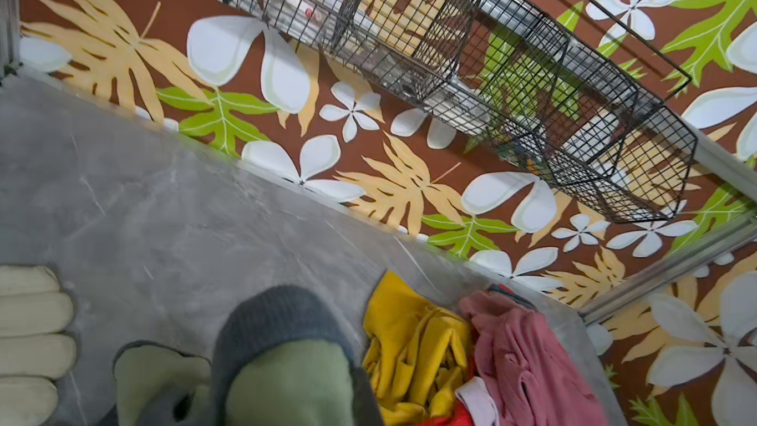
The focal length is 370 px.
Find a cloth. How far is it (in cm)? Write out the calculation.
Pixel: (420, 337)
Edge pixels: (367, 352), (469, 353)
Size in the image = sqrt((469 - 367)**2 + (353 - 352)**2) = 102 px
Physical size ~ 12.9 cm
Distance from the camera = focal length * physical size / size in the image = 370 * 12.9 / 102 = 46.8 cm
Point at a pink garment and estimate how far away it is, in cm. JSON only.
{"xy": [553, 422], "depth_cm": 39.4}
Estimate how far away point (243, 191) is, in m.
0.588
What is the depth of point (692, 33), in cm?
48.2
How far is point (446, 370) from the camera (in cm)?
46.1
